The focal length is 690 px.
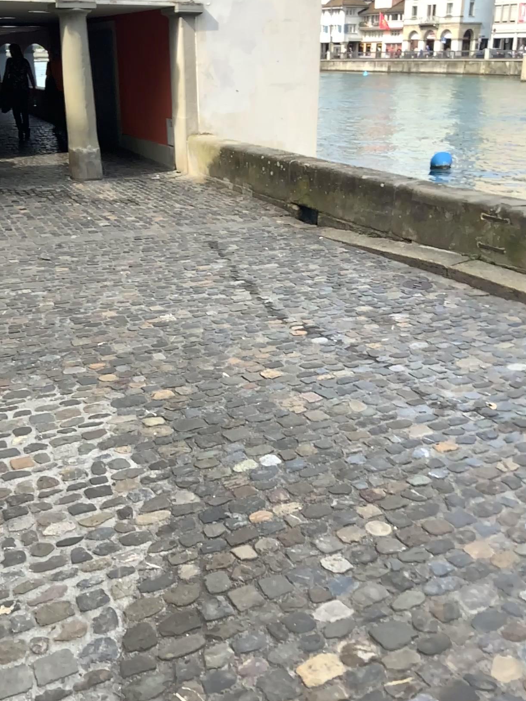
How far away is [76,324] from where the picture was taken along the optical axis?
411 centimetres

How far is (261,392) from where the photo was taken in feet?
11.1

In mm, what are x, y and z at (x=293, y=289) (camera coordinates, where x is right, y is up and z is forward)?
(221, 442, 4973)

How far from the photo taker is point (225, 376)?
11.6 ft

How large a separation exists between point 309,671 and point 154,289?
3.35 meters

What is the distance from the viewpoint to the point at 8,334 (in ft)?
12.9

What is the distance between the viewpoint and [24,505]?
244 cm

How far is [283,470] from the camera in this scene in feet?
8.98

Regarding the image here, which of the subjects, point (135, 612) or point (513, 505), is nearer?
point (135, 612)

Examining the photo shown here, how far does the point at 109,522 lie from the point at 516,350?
2599mm

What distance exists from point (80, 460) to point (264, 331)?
5.52ft

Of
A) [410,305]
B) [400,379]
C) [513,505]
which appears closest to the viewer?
[513,505]

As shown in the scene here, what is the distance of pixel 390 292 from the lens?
16.3ft

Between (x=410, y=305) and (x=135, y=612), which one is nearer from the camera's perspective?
(x=135, y=612)

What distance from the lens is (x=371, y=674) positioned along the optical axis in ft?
5.97

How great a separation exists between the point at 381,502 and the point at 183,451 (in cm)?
82

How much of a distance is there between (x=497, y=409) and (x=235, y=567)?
1665 mm

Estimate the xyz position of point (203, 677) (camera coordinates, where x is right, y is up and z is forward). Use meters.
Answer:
(-0.16, -0.84, 1.80)

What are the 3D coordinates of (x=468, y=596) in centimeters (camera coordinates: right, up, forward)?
(62, -74, 211)

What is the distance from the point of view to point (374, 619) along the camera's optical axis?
2.00 meters

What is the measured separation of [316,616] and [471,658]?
429 mm

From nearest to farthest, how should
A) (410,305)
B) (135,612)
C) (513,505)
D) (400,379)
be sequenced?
(135,612), (513,505), (400,379), (410,305)
